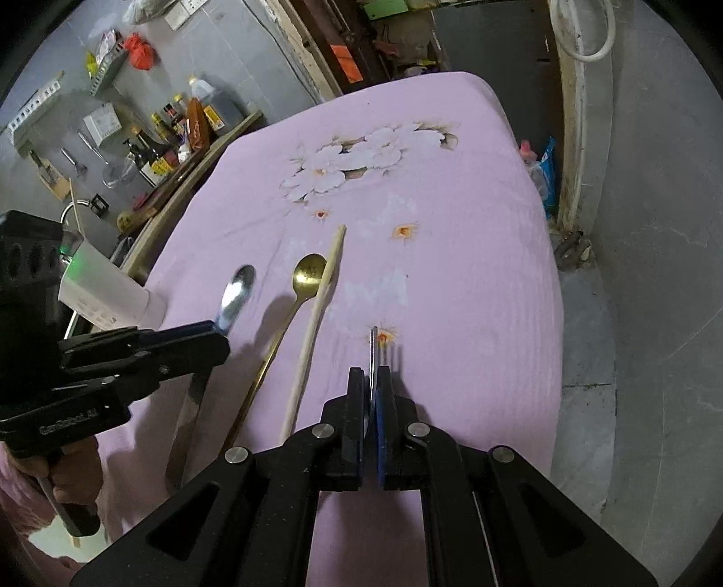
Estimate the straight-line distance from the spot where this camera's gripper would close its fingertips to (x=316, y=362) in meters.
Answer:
0.028

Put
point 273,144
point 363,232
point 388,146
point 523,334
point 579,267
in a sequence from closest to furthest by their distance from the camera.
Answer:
1. point 523,334
2. point 363,232
3. point 388,146
4. point 273,144
5. point 579,267

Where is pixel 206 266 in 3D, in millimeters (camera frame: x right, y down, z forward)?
(-161, -40, 251)

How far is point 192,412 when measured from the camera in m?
0.150

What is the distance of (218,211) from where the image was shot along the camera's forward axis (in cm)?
31.5

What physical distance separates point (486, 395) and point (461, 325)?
34 millimetres

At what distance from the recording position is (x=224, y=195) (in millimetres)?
338

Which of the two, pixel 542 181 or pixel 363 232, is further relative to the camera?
pixel 542 181

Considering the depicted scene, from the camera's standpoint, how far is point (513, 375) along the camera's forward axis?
0.101 m

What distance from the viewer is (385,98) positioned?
0.306 m

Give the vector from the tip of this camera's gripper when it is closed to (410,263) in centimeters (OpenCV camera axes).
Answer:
(2.5, -5.9, 1.8)

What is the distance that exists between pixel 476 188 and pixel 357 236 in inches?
3.37

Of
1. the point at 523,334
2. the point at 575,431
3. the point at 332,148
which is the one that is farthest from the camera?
the point at 575,431

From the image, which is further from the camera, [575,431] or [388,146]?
[575,431]

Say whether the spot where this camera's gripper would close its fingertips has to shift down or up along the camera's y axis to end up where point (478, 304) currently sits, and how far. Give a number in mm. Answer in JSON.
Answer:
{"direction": "up", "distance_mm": 37}

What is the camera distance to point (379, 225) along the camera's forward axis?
17.1 centimetres

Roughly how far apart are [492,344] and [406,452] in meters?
0.062

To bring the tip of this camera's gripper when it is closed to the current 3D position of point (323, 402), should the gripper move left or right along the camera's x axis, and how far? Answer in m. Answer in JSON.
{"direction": "left", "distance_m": 0.020}

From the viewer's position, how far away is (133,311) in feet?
0.728

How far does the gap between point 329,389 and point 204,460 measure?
0.100 m

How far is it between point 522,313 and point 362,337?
7.8cm

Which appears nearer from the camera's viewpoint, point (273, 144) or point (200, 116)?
point (273, 144)

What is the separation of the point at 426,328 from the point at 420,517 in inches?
3.30

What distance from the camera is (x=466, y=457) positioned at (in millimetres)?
70

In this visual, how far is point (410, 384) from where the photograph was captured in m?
0.115

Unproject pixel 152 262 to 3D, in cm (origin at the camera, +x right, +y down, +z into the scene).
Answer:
(-45.8, -9.2, 47.0)

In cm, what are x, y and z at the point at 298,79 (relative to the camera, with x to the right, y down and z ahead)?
(-18.9, -65.5, 59.2)
